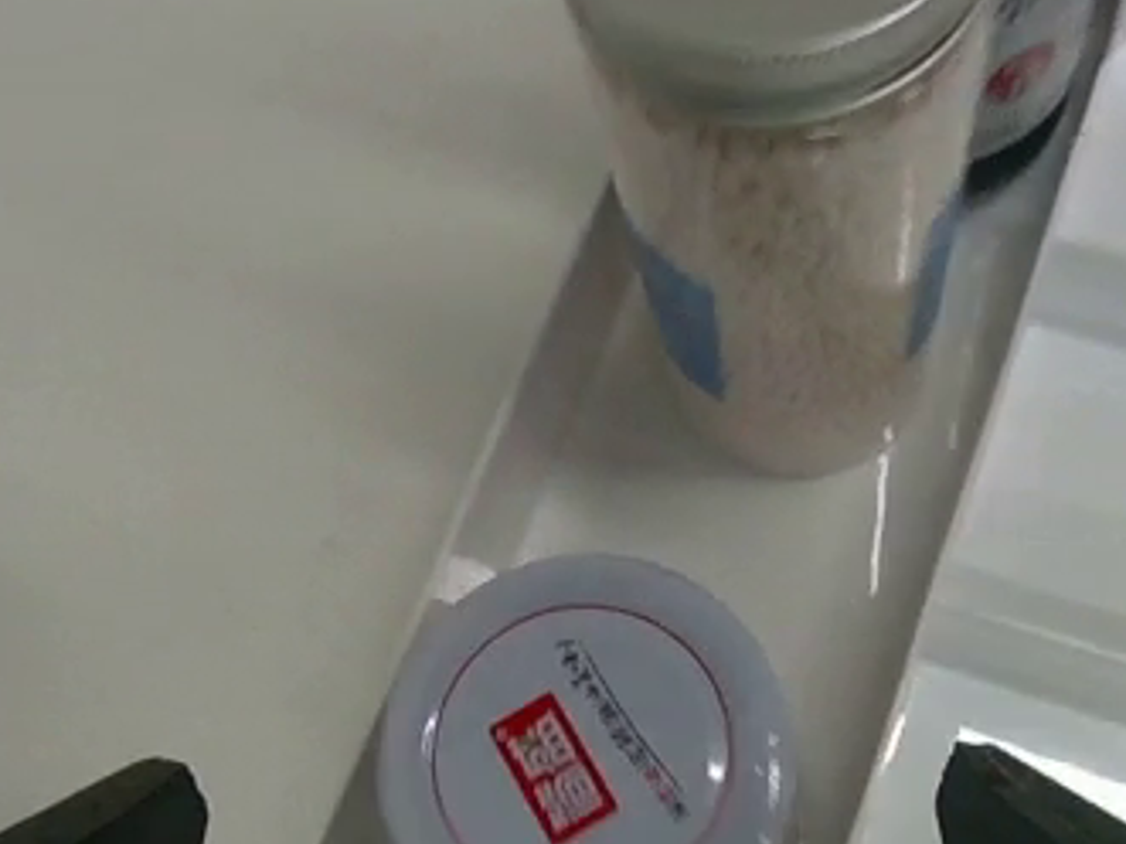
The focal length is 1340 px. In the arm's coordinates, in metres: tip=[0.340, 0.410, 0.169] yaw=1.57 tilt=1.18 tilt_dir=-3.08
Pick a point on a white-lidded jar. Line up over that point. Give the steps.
White-lidded jar: at (586, 750)
Where the gripper would land: (627, 840)
Error right in the picture: about -0.006 m
Error up in the picture: about 0.013 m
Picture right, in the arm's axes = (cos(yaw), sin(yaw)) = (cos(1.57), sin(1.57)) = (0.001, 1.000)
Picture up, in the arm's axes = (-sin(yaw), cos(yaw)) = (-1.000, 0.001)
Move = error right * picture right + error up * picture up = -0.006 * (0.001, 1.000) + 0.013 * (-1.000, 0.001) = (-0.013, -0.006) m
Target = tip + move = (0.340, 0.410) + (-0.013, -0.006) = (0.327, 0.404) m
Length of the move = sqrt((-0.013)^2 + (-0.006)^2) = 0.014 m
Lined up before the move (within 0.02 m)? 0.014 < 0.02, so yes
